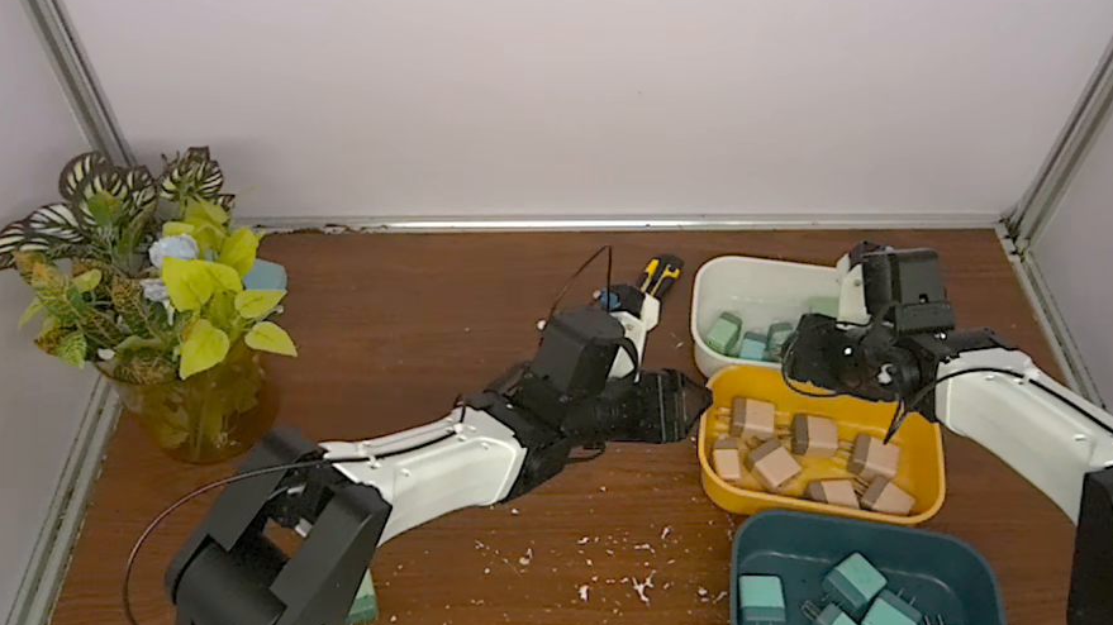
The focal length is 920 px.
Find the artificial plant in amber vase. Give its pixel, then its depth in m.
(165, 297), 0.821 m
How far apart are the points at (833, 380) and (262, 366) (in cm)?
63.2
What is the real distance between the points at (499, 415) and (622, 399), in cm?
14.7
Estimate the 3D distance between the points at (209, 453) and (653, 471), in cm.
48.8
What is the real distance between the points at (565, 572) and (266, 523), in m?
0.426
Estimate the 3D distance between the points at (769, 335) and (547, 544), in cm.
36.1
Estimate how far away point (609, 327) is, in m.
0.763
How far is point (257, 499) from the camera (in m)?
0.532
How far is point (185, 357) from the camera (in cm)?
81.3
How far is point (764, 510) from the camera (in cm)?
91.4
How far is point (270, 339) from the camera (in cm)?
83.1
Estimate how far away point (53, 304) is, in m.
0.849
